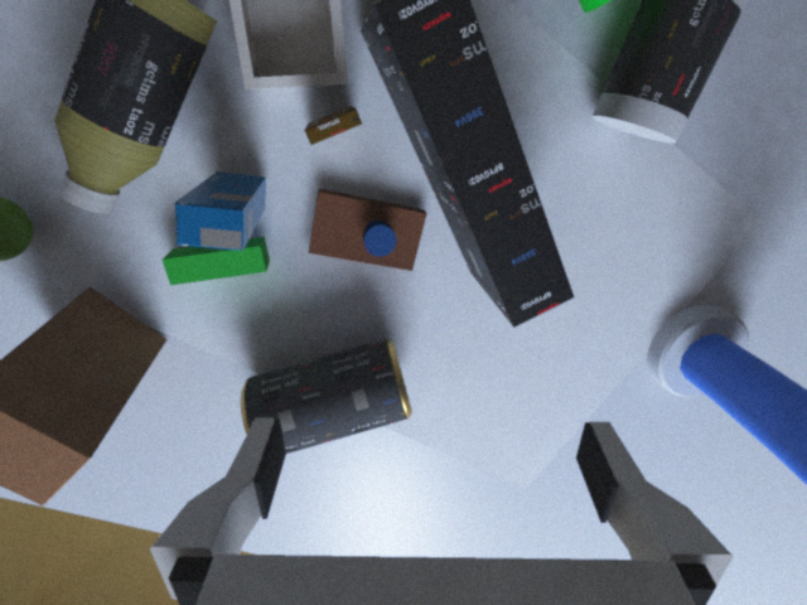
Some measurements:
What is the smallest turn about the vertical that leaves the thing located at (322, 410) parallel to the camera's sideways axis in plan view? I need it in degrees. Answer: ~13°.
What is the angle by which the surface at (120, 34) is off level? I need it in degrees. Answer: ~9°.
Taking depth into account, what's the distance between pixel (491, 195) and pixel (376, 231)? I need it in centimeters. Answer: ~10.2cm.
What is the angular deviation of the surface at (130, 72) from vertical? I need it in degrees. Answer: ~78°.
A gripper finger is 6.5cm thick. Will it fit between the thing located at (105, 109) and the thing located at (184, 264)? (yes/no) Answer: No.
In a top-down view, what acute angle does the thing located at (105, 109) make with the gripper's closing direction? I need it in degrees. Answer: ~59°.
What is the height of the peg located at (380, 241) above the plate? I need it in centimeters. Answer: ~1.5cm.
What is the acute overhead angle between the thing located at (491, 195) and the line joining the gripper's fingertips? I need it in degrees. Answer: ~64°.
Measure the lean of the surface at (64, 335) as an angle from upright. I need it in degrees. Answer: ~0°.
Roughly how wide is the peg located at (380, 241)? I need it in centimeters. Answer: ~2.3cm.
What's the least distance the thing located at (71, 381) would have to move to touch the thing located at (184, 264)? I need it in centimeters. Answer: ~5.1cm.
